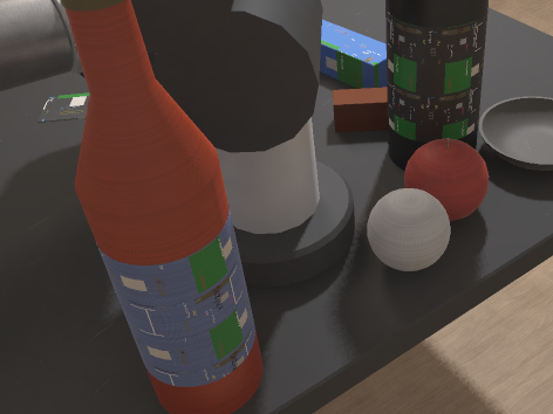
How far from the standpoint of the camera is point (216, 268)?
397 millimetres

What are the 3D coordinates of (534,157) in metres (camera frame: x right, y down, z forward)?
(0.250, -0.048, 0.638)

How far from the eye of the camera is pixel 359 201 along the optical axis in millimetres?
626

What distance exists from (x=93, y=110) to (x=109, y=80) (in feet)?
0.073

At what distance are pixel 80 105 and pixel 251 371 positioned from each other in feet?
1.493

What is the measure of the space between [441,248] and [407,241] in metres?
0.031

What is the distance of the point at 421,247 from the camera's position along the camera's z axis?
1.674 feet

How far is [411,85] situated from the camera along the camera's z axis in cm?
58.5

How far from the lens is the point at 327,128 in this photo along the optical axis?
2.370 feet

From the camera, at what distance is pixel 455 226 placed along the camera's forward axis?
58.5 centimetres

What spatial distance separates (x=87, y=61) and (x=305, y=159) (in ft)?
0.760

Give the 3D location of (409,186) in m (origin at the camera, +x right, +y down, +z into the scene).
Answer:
(0.113, -0.017, 0.571)

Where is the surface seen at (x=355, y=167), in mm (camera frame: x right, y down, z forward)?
(78, -38, 665)

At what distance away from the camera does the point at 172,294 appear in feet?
1.286

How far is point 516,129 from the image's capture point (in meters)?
0.674

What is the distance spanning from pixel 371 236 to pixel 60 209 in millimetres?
307

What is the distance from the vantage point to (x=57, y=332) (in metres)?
0.552
